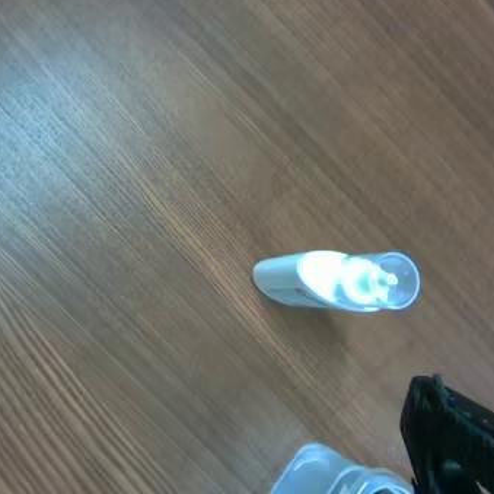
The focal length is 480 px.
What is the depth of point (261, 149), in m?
0.394
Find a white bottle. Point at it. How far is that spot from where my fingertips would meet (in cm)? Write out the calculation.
Where the fingertips would meet: at (174, 400), depth ≈ 9.5 cm
White bottle: at (318, 280), depth ≈ 28.3 cm
Forward = object depth - fingertip depth = 28.3 - 9.5 = 18.8 cm
Right of the fingertips ≈ 8.4 cm
Down from the fingertips ≈ -0.5 cm
Straight-line distance = √(forward² + right² + down²) = √(18.8² + 8.4² + (-0.5)²) = 20.6 cm
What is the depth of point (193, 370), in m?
0.360
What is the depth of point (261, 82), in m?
0.401
